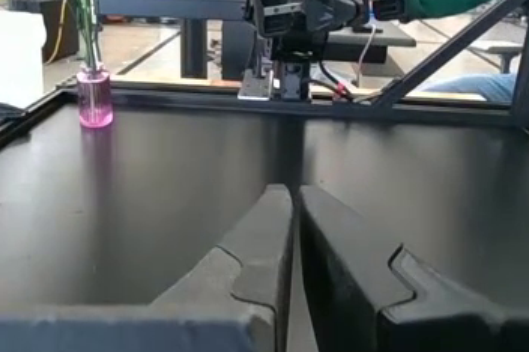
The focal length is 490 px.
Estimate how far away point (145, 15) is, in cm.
117.5
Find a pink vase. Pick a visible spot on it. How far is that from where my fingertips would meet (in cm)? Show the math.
Where the fingertips would meet: at (297, 205), depth ≈ 11.0 cm
Pink vase: at (95, 109), depth ≈ 67.2 cm
Ahead = object depth - fingertip depth = 67.2 - 11.0 = 56.2 cm
Right of the fingertips ≈ -22.6 cm
Down from the fingertips ≈ -3.5 cm
Straight-line distance = √(ahead² + right² + down²) = √(56.2² + (-22.6)² + (-3.5)²) = 60.7 cm
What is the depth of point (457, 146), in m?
0.665
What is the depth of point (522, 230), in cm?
45.9
